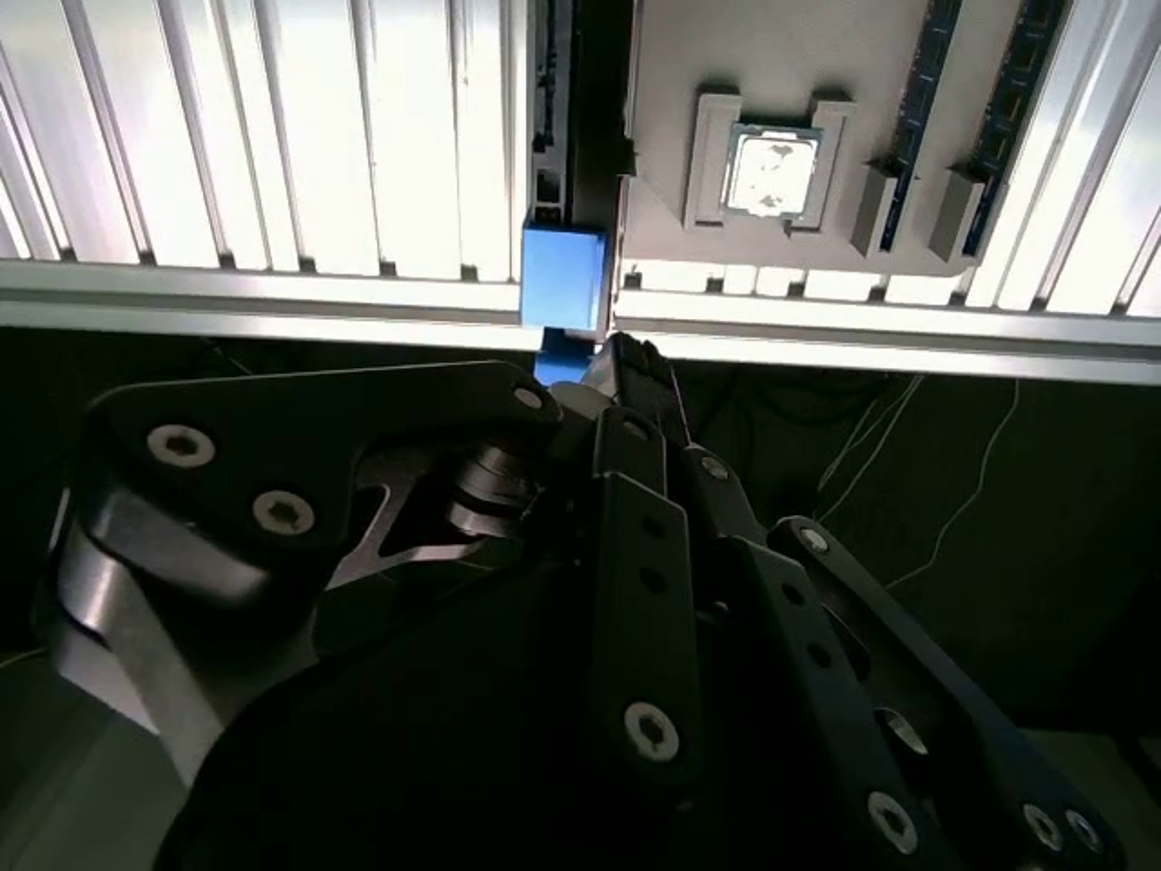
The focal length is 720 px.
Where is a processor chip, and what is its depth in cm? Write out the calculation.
Location: (771, 158)
Edge pixels: (763, 217), (776, 127)
Apparent size = √((776 − 763)² + (217 − 127)²) = 91 px
True size ≈ 3.6 cm
Depth = focal length × true size / apparent size = 720 × 3.6 / 91 = 28.5 cm
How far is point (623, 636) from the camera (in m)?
0.07
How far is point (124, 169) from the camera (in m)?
0.33
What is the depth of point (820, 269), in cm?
33.6
